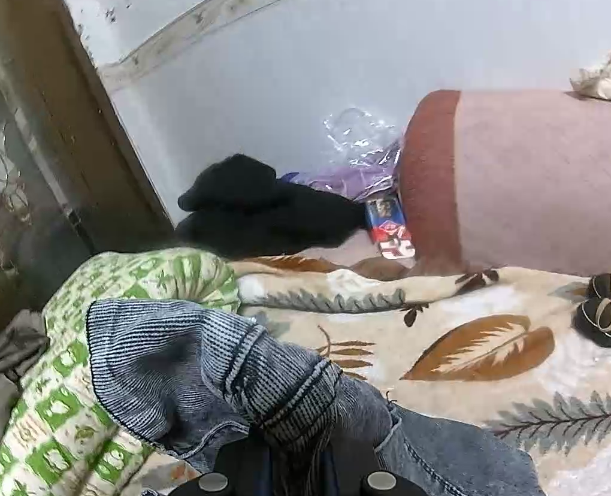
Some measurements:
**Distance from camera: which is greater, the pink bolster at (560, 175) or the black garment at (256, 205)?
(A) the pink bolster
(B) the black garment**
B

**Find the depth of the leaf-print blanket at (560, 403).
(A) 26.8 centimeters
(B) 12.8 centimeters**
A

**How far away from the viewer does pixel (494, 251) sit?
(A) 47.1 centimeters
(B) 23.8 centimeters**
A

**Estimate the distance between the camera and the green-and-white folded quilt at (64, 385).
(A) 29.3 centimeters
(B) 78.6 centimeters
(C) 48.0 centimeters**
A

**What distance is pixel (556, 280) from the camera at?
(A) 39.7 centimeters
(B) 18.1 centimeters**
A

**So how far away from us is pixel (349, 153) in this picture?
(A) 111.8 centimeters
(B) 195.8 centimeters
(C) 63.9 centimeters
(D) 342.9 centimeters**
C

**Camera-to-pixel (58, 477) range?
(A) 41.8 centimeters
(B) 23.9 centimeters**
B

